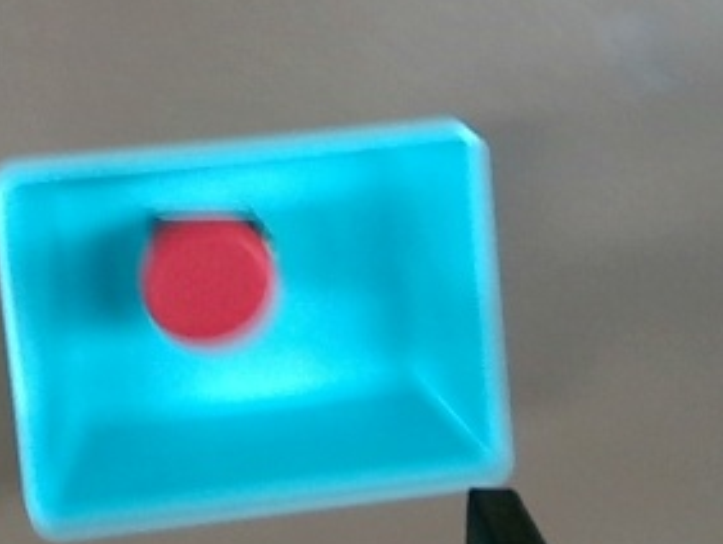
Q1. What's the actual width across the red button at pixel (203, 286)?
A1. approximately 3.8 centimetres

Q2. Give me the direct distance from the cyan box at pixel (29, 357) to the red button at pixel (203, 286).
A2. approximately 5.9 centimetres

